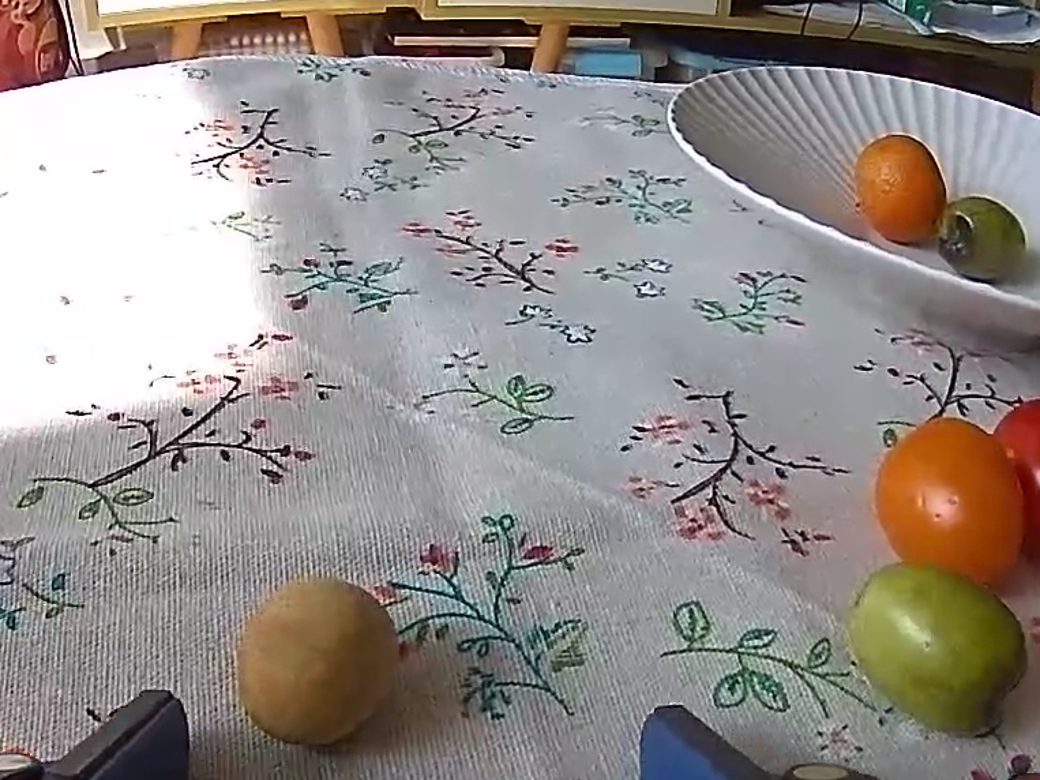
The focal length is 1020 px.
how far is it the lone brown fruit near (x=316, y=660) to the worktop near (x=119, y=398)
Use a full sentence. A straight line from the lone brown fruit near (x=316, y=660) to the worktop near (x=119, y=398) would be 10.6 cm long.
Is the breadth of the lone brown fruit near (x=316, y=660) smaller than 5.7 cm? Yes
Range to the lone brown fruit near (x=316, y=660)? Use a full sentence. The lone brown fruit near (x=316, y=660) has a depth from the camera of 15.4 cm.
